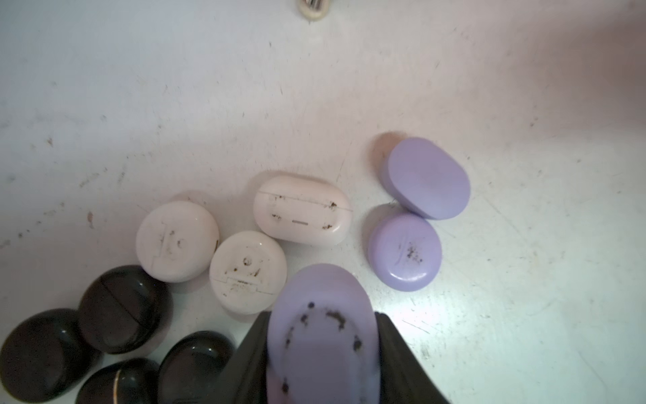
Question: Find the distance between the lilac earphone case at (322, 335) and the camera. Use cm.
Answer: 7.4

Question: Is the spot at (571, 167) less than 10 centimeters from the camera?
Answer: No.

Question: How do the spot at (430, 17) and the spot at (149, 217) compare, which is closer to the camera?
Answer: spot at (149, 217)

